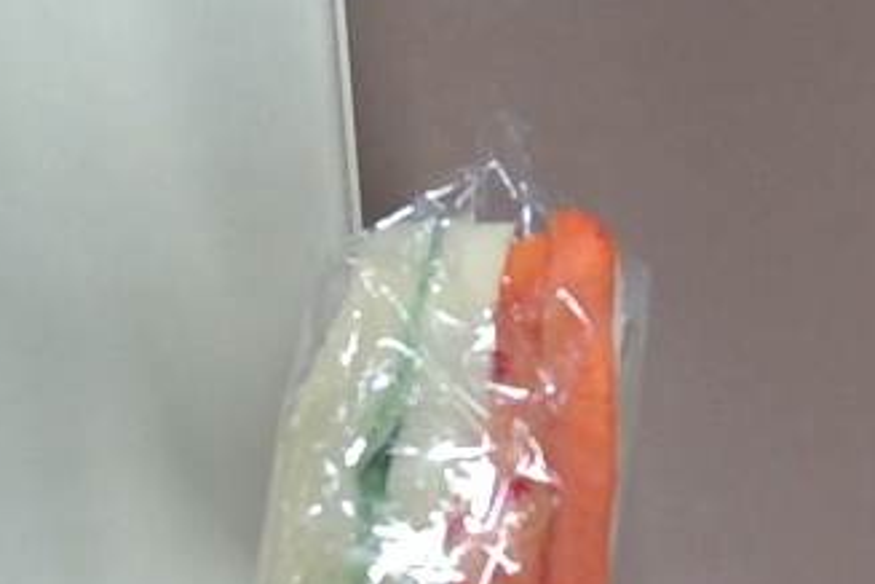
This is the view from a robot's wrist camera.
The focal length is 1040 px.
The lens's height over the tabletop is 0.359 meters.
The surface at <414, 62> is 0.000 meters above the tabletop.
